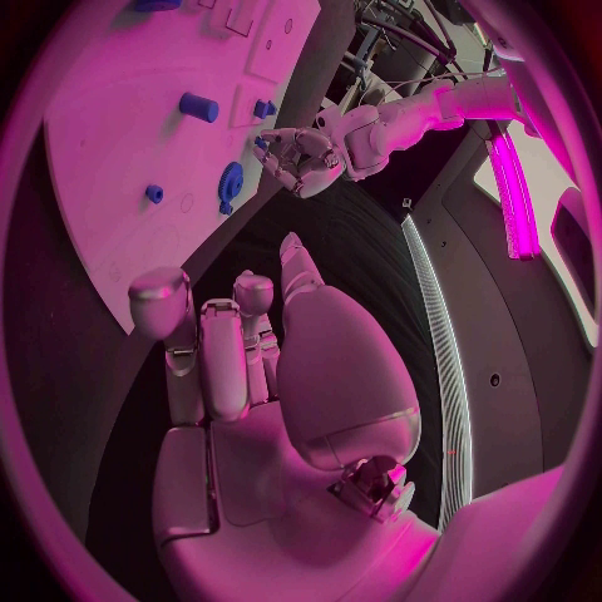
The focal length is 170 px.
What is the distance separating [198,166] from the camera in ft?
0.567

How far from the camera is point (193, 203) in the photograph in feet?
0.666

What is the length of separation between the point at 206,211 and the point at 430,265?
2653mm

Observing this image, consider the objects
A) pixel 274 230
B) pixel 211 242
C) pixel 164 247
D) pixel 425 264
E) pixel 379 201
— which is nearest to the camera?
pixel 164 247

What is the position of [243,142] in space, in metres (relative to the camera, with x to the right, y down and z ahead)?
(-0.091, -0.220, 0.236)

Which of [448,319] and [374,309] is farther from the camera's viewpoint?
[448,319]

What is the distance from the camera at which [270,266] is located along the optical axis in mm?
837

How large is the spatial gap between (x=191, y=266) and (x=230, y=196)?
12.7cm

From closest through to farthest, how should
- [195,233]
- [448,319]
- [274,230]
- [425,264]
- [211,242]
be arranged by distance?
[195,233] → [211,242] → [274,230] → [448,319] → [425,264]

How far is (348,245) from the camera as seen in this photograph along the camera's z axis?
1335mm

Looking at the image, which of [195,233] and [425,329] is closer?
[195,233]

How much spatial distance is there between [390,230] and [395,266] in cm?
80.6

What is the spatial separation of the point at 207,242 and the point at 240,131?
0.580ft

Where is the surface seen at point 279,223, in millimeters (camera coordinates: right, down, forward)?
(-112, -396, 1039)

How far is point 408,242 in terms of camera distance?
246.3cm

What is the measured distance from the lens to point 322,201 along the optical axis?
4.856 ft

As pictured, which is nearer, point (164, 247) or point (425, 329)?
point (164, 247)

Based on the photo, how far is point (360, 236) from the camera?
1537 mm

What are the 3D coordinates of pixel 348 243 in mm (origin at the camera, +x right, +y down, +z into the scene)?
(430, -380, 1341)

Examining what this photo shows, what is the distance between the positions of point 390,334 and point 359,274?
42.8 cm

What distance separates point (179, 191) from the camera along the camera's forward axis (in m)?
0.164

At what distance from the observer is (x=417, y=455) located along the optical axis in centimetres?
74.3

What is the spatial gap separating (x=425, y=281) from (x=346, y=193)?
56.48 inches
